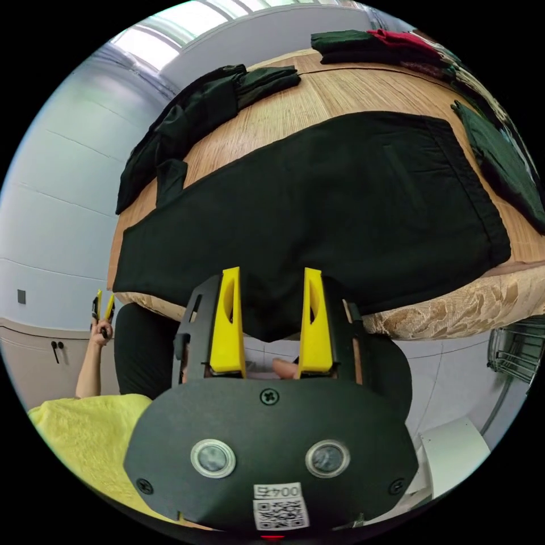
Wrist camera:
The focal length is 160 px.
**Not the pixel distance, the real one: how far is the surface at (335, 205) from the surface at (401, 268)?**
12.0 cm.

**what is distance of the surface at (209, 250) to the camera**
28.6 cm.

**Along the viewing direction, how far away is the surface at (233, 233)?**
26.7 cm.

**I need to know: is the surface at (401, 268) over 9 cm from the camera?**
Yes.

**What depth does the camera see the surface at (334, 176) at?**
20.3 cm.

